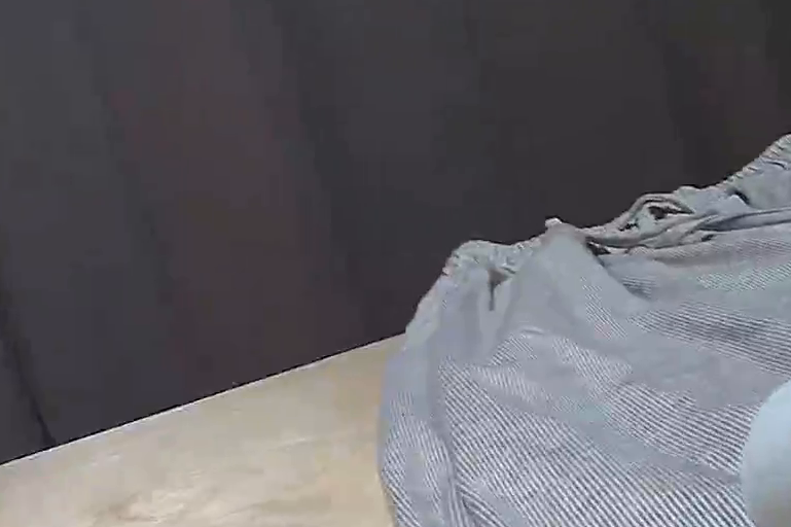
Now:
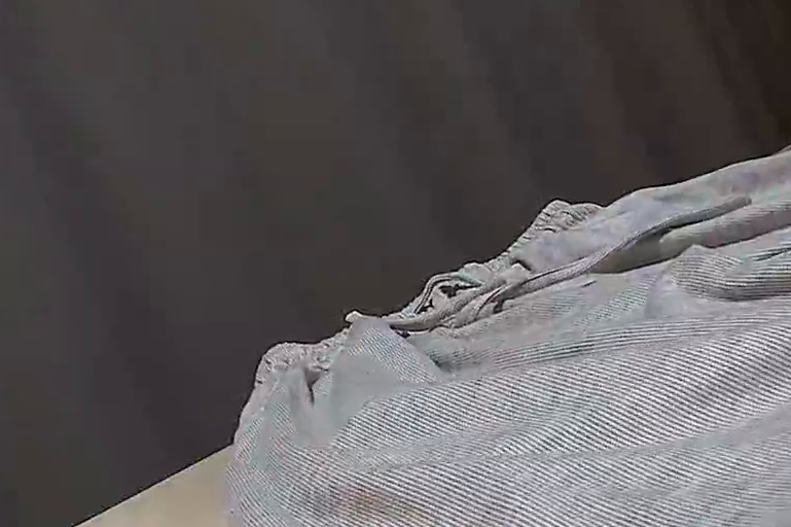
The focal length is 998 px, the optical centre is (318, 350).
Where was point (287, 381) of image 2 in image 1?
[470, 279]
